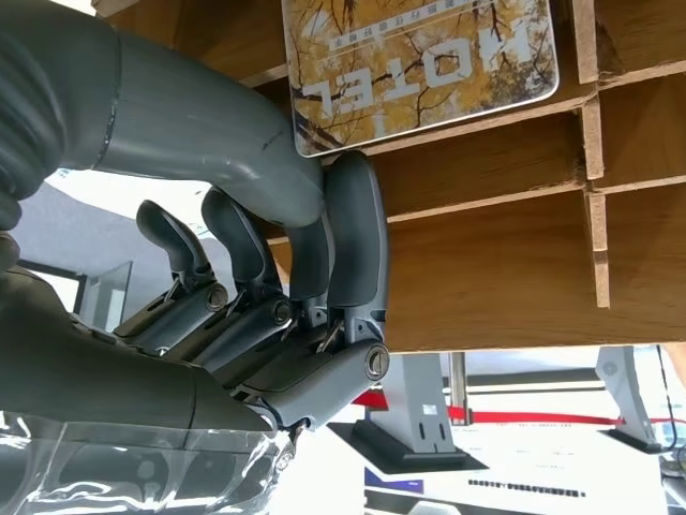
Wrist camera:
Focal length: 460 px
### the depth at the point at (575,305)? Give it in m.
~0.175 m.

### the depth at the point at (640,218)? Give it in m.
~0.171 m.

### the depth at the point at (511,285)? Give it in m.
~0.189 m.

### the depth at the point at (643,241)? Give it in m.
~0.169 m.

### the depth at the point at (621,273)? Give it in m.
~0.169 m.

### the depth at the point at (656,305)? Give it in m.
~0.161 m.

